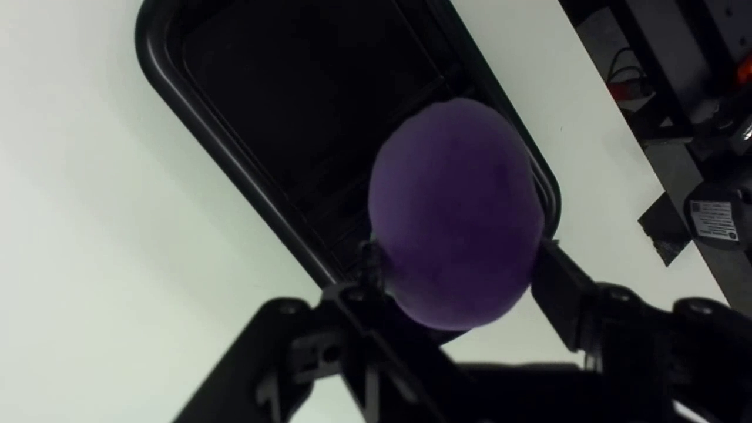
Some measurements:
* **nearest pick (the purple plush toy, the oven tray):** the purple plush toy
* **the purple plush toy width estimate:** 6.6 cm
* **direct distance the oven tray at (300, 89)–the purple plush toy at (455, 205):** 13.4 cm
